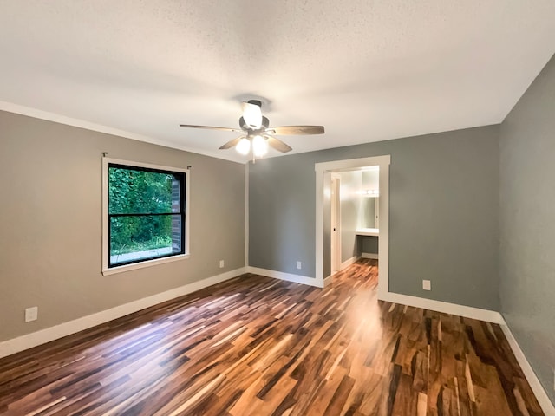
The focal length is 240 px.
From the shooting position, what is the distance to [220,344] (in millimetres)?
2424

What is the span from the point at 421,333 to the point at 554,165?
6.49 ft

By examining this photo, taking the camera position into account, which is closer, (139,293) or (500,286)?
(500,286)

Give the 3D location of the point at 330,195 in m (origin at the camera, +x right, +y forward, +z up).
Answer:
(0.97, 4.36, 0.23)

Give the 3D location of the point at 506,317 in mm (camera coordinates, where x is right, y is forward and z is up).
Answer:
(2445, 2574, -1174)

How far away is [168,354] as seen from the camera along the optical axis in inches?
88.4

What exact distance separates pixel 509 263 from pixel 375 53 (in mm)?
2515

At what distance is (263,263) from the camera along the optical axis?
15.6ft

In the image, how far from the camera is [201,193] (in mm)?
4059

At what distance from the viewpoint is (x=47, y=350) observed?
2328 millimetres

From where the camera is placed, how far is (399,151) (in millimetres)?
3395

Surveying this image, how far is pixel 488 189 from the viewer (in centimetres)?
285

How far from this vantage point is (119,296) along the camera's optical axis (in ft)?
10.00

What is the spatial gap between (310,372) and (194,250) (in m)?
2.61

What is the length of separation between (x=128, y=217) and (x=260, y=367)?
98.1 inches

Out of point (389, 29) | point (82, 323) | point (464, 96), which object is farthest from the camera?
point (82, 323)

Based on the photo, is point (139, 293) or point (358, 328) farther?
point (139, 293)

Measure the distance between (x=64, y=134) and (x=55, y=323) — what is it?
6.61ft

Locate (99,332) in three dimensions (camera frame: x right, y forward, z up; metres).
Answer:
(-1.98, 2.67, -1.38)

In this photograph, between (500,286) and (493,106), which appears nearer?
(493,106)

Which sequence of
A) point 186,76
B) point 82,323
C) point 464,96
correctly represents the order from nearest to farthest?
1. point 186,76
2. point 464,96
3. point 82,323

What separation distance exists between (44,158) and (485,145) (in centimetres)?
489

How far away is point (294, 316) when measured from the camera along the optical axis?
304cm
